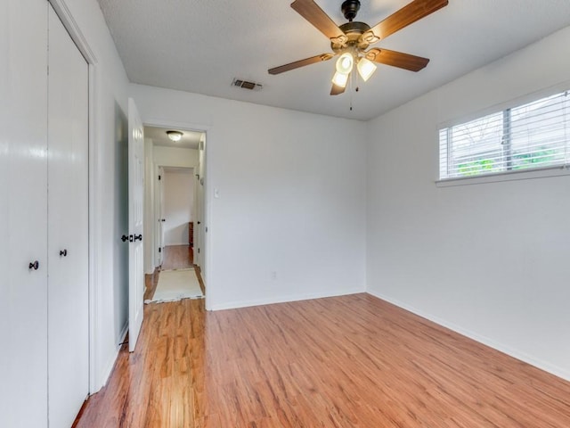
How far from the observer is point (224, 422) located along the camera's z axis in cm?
150

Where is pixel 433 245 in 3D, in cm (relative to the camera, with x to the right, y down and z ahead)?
(162, 34, 295)

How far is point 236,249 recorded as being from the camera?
329cm

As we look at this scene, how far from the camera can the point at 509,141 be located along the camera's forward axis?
229 centimetres

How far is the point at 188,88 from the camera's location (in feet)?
9.68

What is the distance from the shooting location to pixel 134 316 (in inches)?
90.7

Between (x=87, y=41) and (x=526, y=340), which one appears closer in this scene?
(x=87, y=41)

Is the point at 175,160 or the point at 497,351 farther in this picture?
the point at 175,160

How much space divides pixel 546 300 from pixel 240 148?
3165mm

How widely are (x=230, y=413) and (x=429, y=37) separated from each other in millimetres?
2879

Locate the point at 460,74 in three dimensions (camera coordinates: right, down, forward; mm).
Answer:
(1664, -1326, 2576)

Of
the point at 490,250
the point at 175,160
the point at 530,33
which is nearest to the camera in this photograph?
the point at 530,33

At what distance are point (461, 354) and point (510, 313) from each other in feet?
1.75

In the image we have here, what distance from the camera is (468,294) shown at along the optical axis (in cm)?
257

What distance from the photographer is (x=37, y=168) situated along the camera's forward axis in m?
1.13

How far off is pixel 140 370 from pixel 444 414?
2024 mm

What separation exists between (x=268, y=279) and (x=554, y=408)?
2.59 meters

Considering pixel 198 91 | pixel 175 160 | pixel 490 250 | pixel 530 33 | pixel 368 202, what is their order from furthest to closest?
pixel 175 160 > pixel 368 202 > pixel 198 91 > pixel 490 250 > pixel 530 33

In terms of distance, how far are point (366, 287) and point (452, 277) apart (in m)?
1.38

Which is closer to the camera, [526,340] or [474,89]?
[526,340]

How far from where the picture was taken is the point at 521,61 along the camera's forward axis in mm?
2178

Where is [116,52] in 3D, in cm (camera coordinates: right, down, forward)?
(-138, -132, 221)

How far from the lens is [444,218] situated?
2836mm
